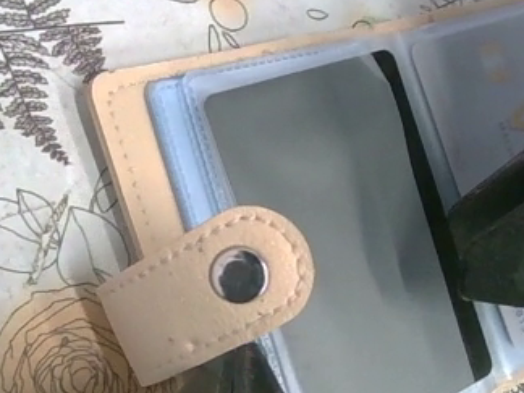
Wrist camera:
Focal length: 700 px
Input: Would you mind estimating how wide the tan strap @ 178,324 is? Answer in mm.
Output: roughly 22 millimetres
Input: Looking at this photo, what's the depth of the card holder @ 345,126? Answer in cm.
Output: Looks like 16.4 centimetres.
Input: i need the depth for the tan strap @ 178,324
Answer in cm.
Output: Approximately 12.7 centimetres.
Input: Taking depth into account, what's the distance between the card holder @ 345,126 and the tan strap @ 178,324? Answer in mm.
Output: ~67 millimetres
